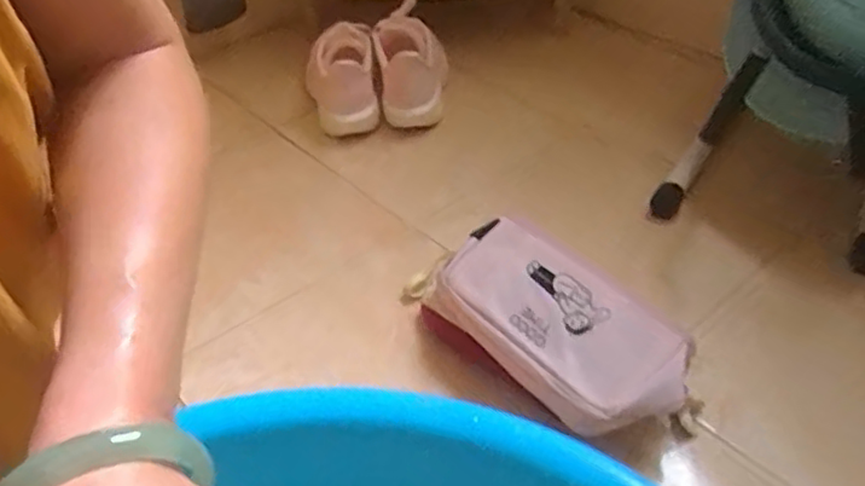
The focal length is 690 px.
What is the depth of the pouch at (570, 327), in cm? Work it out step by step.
Edges: (447, 254), (695, 434)
Real size across the view ≈ 26.3 cm
Size in the image = sqrt((695 - 447)^2 + (434 - 254)^2) = 306 px
Depth = focal length * real size / size in the image = 690 * 26.3 / 306 = 59.3 cm
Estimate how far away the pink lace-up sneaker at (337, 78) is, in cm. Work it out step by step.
Edges: (334, 23), (347, 135)
Real size across the view ≈ 15.0 cm
Size in the image = sqrt((347 - 334)^2 + (135 - 23)^2) = 113 px
Depth = focal length * real size / size in the image = 690 * 15.0 / 113 = 91.6 cm
